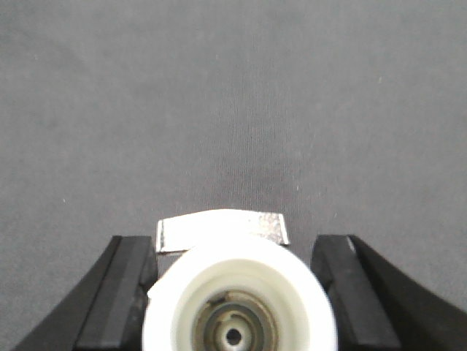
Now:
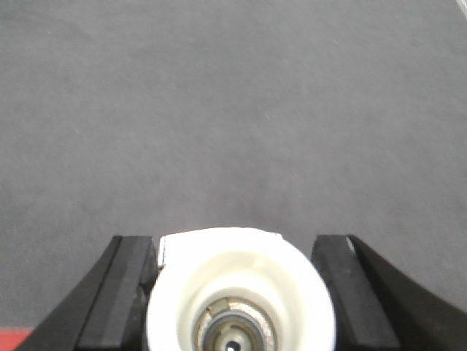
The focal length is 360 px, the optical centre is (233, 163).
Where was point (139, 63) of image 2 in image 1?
[137, 99]
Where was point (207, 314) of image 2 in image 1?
moved
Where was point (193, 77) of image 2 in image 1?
[199, 118]
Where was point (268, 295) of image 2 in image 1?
moved
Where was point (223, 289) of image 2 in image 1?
moved
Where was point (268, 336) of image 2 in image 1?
moved
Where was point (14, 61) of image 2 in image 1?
out of view
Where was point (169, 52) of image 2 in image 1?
[172, 84]
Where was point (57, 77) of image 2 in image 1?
[42, 115]
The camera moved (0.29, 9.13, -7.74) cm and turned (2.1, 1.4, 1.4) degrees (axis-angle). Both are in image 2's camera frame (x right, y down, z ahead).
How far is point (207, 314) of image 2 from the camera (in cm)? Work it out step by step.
Match in image 1: it moved, so can't triangulate
Depth by eye ~ 10.0 cm
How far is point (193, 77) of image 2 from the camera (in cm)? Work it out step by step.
Match in image 1: (199, 118)
Lens distortion: small
Corrected for the turn = (199, 118) rotated by (-2.1, -1.4, -1.4) degrees = (189, 132)
Disparity in y = 132 - 77 = 55 px
Pixels from centre = 132 - 163 = -31 px
Depth = (focal length * move down - pixels from centre * move ahead) / disparity = (360 * 9.13 - (-31) * (-7.74)) / 55 = (3286.8 - 239.94) / 55 = 3046.86 / 55 = 55.4 cm
